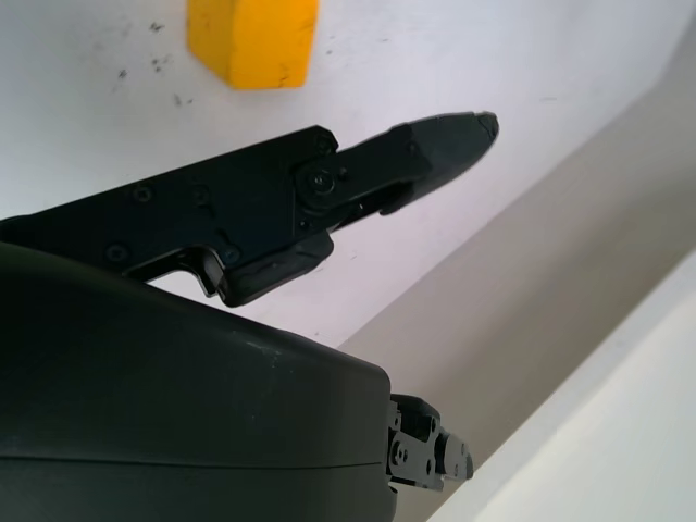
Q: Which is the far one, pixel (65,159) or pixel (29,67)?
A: pixel (65,159)
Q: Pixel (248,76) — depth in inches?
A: 8.8
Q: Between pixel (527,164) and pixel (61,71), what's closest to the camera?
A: pixel (61,71)
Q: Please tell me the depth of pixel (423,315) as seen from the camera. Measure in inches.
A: 28.0
